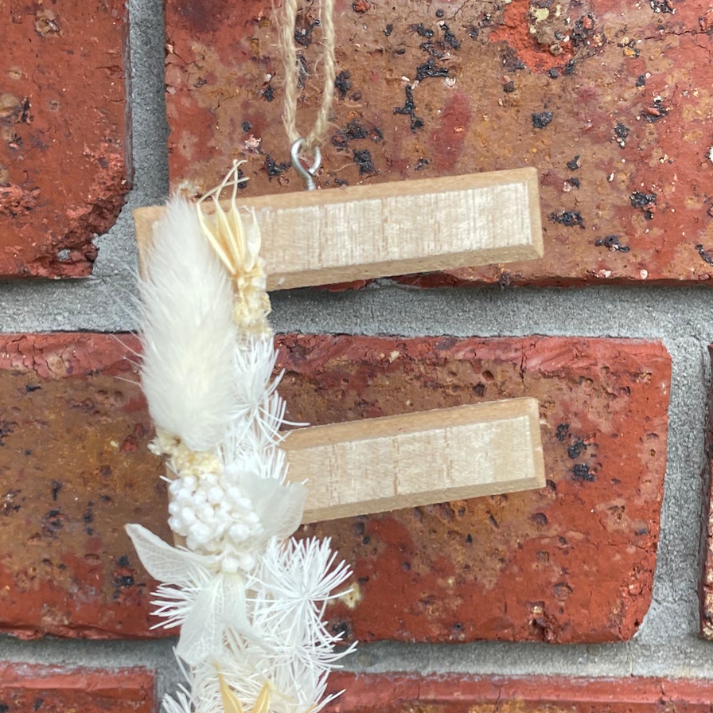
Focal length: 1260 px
(1) Going by actual dimensions, which is the bigger object here, the white berry cluster at <216, 520> or the light wood plank at <391, 229>?
Solution: the light wood plank
(2) The dried flower arrangement at <234, 512> or the red brick at <509, 534>: which one is farther away from the camera?
Solution: the red brick
(3) What's the actual width across the white berry cluster at <216, 520>? Measure in inches.
Solution: 0.7 inches
(4) Report the point-to-point distance between the light wood plank at <391, 229> and the red brick at <509, 534>. Measure in inches.
Solution: 3.8 inches
